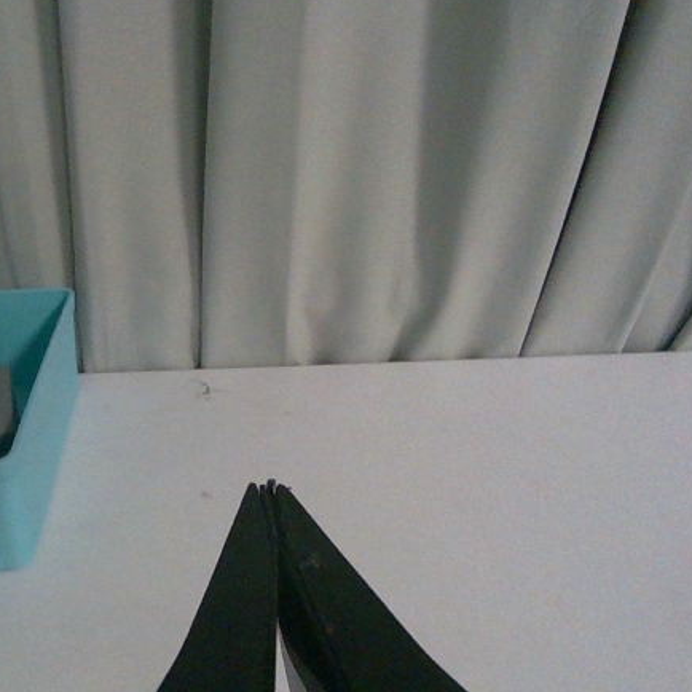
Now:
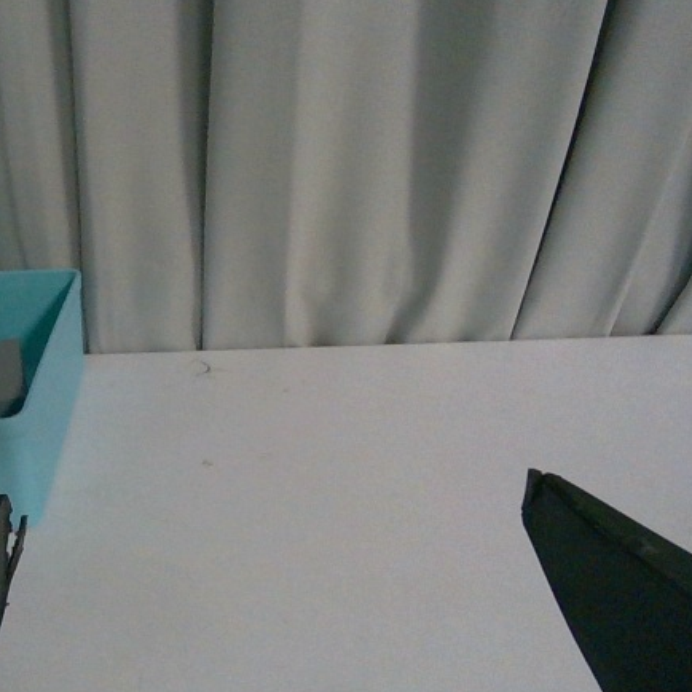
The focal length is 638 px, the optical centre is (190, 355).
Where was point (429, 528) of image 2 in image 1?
[439, 567]
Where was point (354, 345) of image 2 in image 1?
[358, 363]
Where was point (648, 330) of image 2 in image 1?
[661, 346]
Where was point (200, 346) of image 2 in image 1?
[198, 364]
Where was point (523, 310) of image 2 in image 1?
[534, 326]
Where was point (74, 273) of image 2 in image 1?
[66, 292]
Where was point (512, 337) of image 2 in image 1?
[521, 354]
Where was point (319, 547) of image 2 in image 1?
hidden
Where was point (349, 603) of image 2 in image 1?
hidden
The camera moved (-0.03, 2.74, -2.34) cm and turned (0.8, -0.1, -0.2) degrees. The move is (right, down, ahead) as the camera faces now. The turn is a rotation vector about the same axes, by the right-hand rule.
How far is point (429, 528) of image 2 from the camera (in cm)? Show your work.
Match in image 1: (439, 567)
Lens distortion: small
Without the rotation = (439, 567) rotated by (-0.8, 0.1, 0.2) degrees = (441, 578)
Disparity in y = 578 − 528 = 50 px
Pixels from centre = 578 − 355 = 223 px
Depth = (focal length × move down − pixels from centre × move ahead) / disparity = (638 × 2.74 − 223 × (-2.34)) / 50 = (1748.12 − (-521.82)) / 50 = 2269.94 / 50 = 45.4 cm
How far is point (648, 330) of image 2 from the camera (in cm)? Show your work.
Match in image 1: (661, 346)
Lens distortion: too large to triangulate
Estimated depth ≈ 67.4 cm
